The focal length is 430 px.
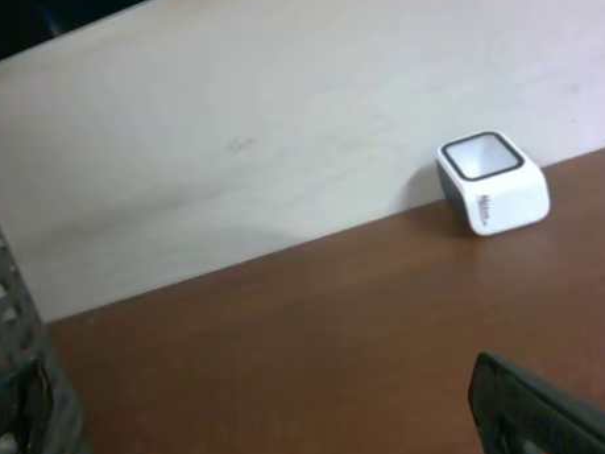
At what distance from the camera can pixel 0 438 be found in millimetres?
77

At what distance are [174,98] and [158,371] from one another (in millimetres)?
352

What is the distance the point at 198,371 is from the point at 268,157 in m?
0.306

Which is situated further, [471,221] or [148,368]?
[471,221]

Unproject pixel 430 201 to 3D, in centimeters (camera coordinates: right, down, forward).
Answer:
(18.9, -3.8, 65.8)

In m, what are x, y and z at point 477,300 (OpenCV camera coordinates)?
(0.169, 0.071, 0.432)

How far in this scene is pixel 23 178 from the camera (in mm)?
591

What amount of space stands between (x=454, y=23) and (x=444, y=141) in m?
0.154

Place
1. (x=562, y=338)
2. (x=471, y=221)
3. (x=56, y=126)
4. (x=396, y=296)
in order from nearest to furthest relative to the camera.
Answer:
(x=562, y=338) < (x=396, y=296) < (x=471, y=221) < (x=56, y=126)

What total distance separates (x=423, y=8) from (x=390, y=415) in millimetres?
482

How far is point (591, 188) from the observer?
0.559m

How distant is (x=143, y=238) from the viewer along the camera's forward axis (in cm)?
64.2

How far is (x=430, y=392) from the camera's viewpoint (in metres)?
0.350

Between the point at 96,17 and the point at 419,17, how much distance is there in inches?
16.87

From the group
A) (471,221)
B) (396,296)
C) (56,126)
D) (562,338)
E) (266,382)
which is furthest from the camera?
(56,126)

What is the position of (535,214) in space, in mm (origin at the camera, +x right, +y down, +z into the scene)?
(268, -15, 518)

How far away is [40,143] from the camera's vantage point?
22.62 inches

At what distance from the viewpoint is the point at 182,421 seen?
1.291 feet

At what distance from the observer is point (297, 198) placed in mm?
639

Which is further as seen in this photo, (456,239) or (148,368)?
(456,239)

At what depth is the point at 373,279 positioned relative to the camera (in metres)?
0.516

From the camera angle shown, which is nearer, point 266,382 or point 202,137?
point 266,382
